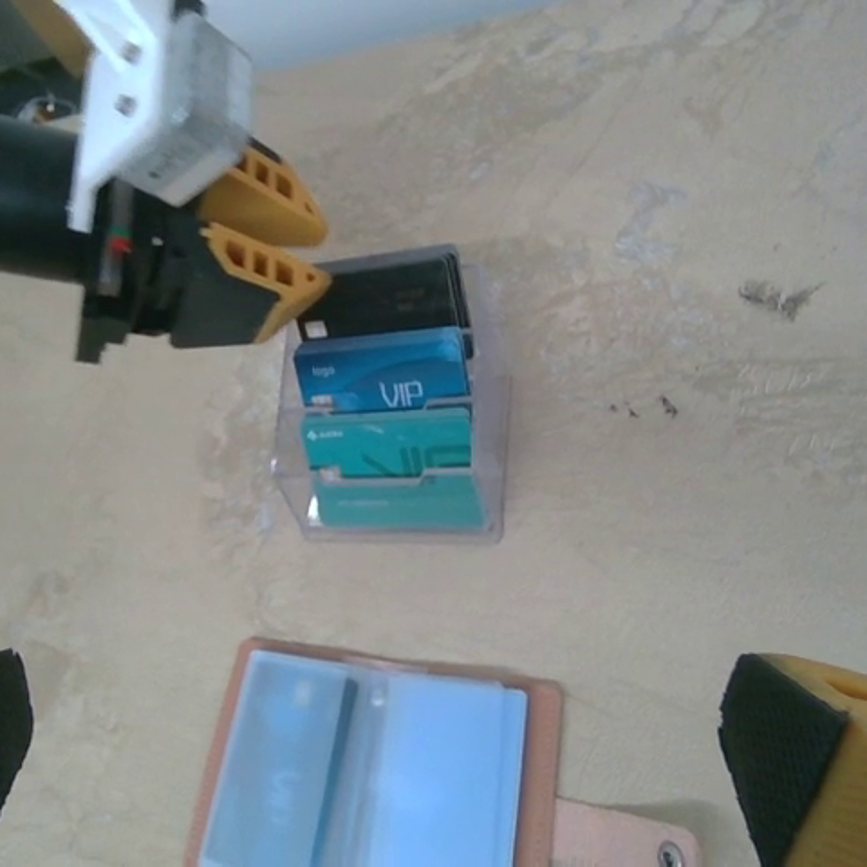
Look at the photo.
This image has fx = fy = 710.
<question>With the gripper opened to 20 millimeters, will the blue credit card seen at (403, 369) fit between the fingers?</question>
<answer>no</answer>
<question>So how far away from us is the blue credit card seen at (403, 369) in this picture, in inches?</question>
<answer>13.4 inches</answer>
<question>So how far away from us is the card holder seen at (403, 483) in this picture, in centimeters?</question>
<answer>33.6 centimeters</answer>
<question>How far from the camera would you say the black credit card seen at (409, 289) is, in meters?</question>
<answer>0.343 meters</answer>
